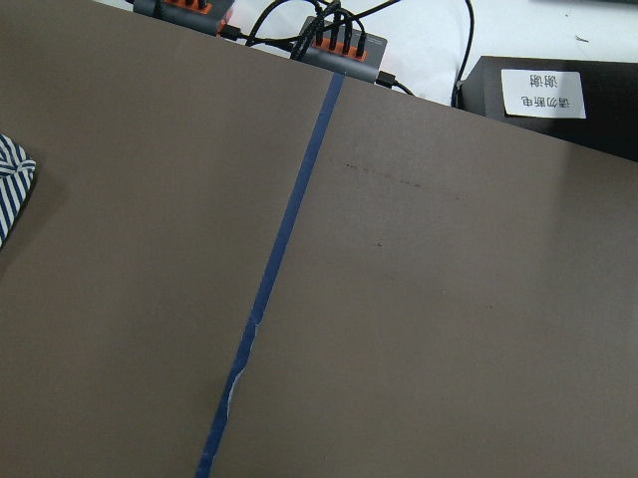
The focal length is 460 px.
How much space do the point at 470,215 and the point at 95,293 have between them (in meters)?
0.303

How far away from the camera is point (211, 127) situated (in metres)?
0.385

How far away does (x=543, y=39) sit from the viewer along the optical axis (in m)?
0.537

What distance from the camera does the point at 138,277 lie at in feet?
1.165

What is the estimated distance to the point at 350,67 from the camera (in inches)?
18.96

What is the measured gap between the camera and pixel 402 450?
33.9 centimetres

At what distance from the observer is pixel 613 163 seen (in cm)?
39.8

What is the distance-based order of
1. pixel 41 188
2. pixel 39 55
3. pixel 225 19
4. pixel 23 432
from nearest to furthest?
pixel 23 432 → pixel 41 188 → pixel 39 55 → pixel 225 19

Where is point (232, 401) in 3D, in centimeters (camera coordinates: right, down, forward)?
(-6.4, 12.1, 34.0)

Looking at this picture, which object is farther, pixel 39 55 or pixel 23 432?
pixel 39 55

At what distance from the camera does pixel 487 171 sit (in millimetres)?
391

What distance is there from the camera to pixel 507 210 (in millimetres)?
384

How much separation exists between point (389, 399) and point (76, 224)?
0.910 ft

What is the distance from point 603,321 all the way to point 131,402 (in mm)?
370

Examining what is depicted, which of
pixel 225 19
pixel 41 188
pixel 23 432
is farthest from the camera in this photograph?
pixel 225 19

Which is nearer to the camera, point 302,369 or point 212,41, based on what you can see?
point 302,369

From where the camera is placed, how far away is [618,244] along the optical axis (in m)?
0.383

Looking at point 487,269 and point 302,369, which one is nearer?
point 302,369

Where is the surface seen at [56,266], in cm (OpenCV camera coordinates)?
(-20.3, 2.2, 35.3)

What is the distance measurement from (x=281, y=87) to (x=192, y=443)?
29.1cm

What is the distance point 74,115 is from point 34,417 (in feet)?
0.776

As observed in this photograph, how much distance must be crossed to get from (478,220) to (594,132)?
0.169 m

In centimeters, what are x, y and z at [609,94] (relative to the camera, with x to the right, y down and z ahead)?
(28.2, -14.0, 44.8)
